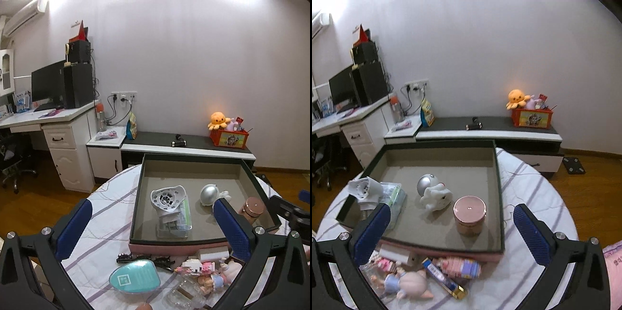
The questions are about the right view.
Q: At what distance from the camera does the pink round tin at 469,212 appear?
A. 18.7 centimetres B. 36.2 centimetres
A: A
Q: Which object lies further away from the lens, the point at 517,233 or the blue-and-gold tube at 444,279?
A. the point at 517,233 B. the blue-and-gold tube at 444,279
A: A
Q: Estimate, in the real 3D scene, the distance from the point at 568,104 to the blue-and-gold tube at 444,279.
A. 160.3 centimetres B. 297.6 centimetres
A: A
Q: please estimate depth for the point at 424,63
A. 182.7 centimetres B. 309.6 centimetres C. 524.6 centimetres D. 107.9 centimetres
A: D
Q: How far from the camera would you say the point at 560,72 is?
A. 98.7 centimetres B. 199.6 centimetres
A: A
